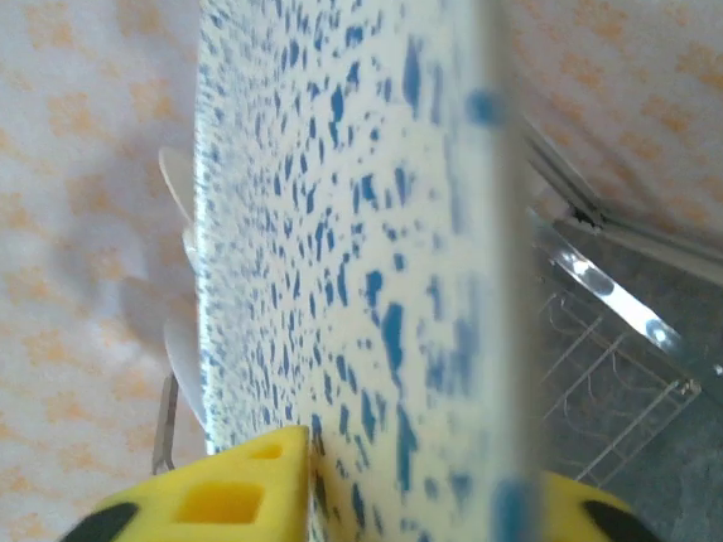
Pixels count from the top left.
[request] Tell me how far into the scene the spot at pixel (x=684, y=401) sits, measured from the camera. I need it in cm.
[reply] about 49.6 centimetres
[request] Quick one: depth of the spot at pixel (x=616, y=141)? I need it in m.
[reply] about 0.579 metres
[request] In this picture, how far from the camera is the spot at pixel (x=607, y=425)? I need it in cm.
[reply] about 54.2 centimetres
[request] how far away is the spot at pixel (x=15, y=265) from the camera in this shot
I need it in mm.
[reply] about 602 millimetres
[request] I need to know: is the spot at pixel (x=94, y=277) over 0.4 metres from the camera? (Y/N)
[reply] Y
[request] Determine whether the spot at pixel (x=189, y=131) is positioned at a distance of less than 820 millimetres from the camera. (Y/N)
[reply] Y
